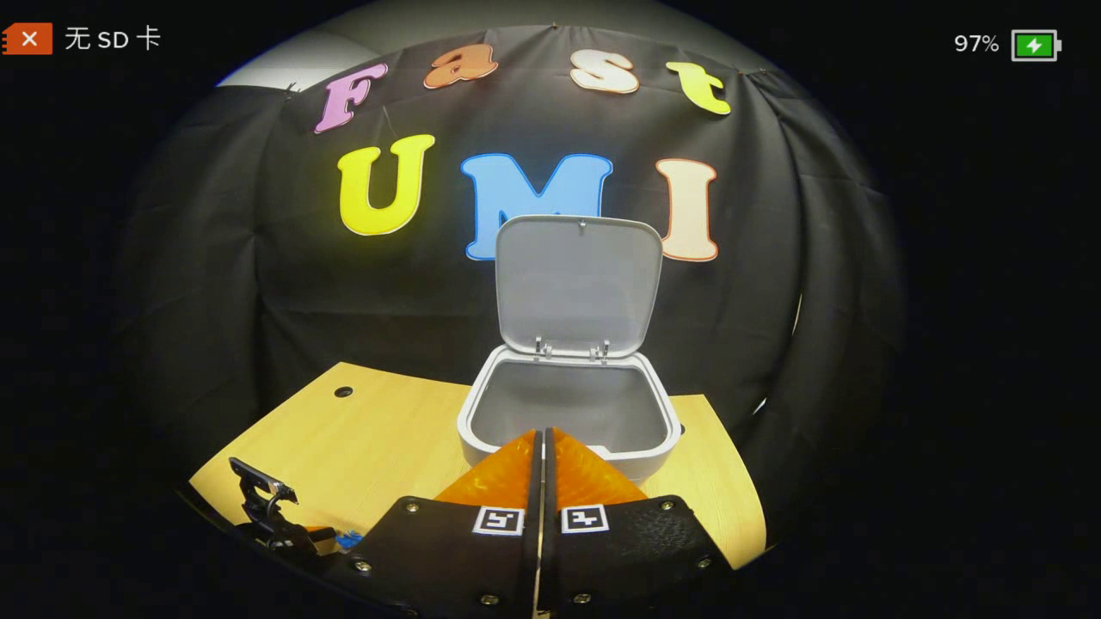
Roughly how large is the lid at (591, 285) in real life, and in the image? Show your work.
Actual size ~ 19.3 cm
Opposite edges: (497, 284), (657, 286)
Size in pixels = sqrt((657 - 497)**2 + (286 - 284)**2) = 160 px
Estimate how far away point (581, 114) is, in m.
0.456
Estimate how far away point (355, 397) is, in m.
0.533
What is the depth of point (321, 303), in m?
0.612
